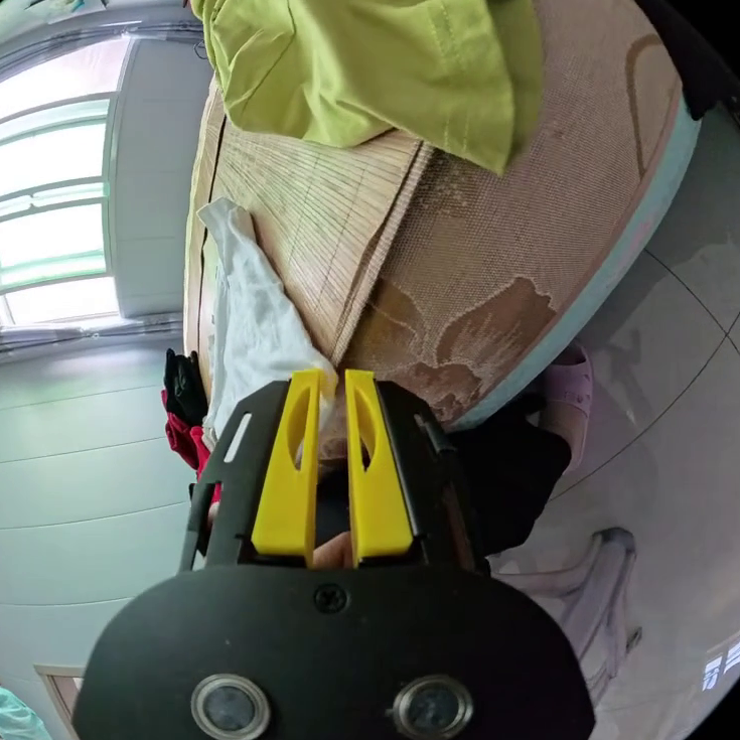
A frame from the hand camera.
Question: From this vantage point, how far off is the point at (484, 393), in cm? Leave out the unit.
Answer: 33.5

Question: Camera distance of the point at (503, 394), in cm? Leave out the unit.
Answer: 38.0

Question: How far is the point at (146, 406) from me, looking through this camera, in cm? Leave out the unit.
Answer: 223.8

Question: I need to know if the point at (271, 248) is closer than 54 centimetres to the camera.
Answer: Yes

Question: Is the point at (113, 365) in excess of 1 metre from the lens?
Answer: Yes

